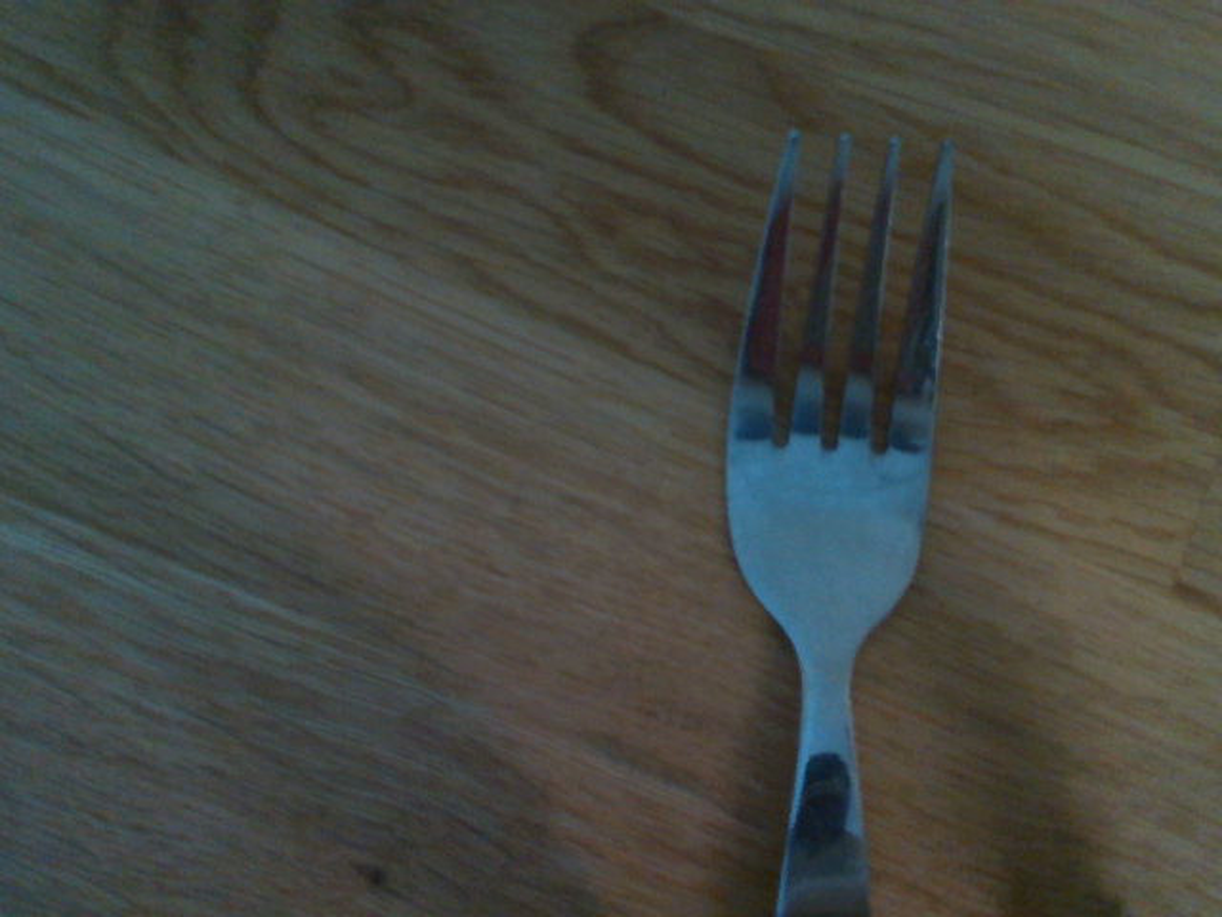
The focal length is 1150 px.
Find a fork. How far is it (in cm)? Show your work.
Pixel: (825, 507)
Opposite edges: (731, 518), (921, 533)
Span in the image = sqrt((921 - 731)^2 + (533 - 518)^2) = 191 px
Real span: about 2.5 cm
Depth = focal length * real span / span in the image = 1150 * 2.5 / 191 = 15.1 cm
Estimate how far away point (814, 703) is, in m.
0.151
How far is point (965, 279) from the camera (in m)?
0.166
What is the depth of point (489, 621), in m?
0.158
